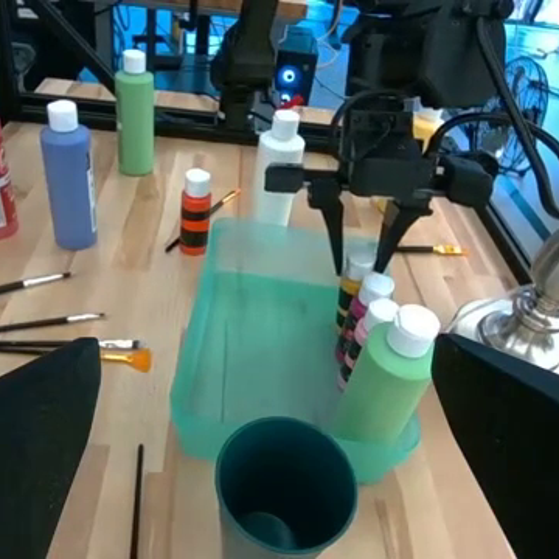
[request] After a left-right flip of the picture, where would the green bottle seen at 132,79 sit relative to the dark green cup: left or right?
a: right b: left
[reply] a
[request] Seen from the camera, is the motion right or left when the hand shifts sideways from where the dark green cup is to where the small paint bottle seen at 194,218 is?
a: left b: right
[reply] a
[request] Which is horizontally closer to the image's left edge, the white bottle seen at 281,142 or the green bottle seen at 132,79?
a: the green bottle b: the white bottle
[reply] a
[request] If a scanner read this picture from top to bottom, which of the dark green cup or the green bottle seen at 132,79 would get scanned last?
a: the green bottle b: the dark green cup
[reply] b
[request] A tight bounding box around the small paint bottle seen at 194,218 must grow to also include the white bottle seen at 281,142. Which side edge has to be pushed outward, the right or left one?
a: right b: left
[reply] a
